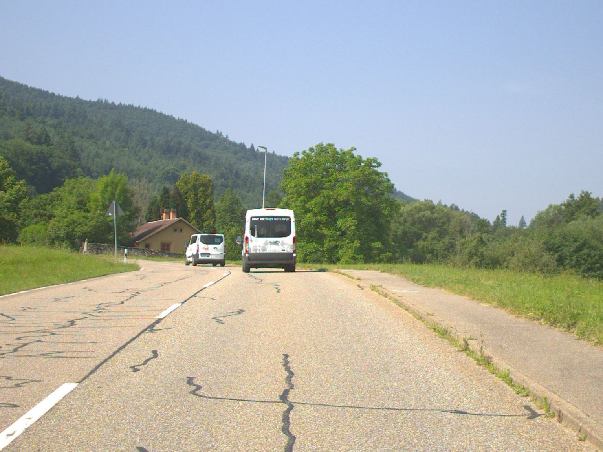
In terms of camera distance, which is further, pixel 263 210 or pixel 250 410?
pixel 263 210

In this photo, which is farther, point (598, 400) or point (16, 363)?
point (16, 363)

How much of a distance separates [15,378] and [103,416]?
2.47 meters

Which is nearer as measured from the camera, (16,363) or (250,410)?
(250,410)

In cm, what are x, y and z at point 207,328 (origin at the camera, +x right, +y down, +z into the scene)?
(-124, 134, 1769)

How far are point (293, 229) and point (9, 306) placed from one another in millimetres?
28546

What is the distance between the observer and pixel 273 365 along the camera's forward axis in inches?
523

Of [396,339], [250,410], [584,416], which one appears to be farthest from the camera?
[396,339]

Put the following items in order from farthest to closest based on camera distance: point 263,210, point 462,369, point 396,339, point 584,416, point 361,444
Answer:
point 263,210 > point 396,339 > point 462,369 > point 584,416 > point 361,444

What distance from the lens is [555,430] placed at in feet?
30.8

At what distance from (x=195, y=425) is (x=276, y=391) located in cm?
195

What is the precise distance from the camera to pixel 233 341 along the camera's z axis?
15.8 meters

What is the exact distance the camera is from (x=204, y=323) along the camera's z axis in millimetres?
18639

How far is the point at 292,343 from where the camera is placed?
15646 millimetres

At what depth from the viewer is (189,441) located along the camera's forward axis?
8.83m

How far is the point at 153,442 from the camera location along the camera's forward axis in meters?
8.77

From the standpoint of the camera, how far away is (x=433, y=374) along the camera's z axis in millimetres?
12616

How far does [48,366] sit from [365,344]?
4.05m

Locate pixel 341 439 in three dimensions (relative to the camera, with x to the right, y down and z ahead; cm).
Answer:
(27, 140, 892)

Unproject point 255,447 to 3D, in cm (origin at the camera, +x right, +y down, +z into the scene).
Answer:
(-29, 139, 849)

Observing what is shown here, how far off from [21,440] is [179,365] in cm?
454

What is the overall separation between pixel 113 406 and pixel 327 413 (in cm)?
166

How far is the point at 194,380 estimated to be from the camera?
39.4 feet
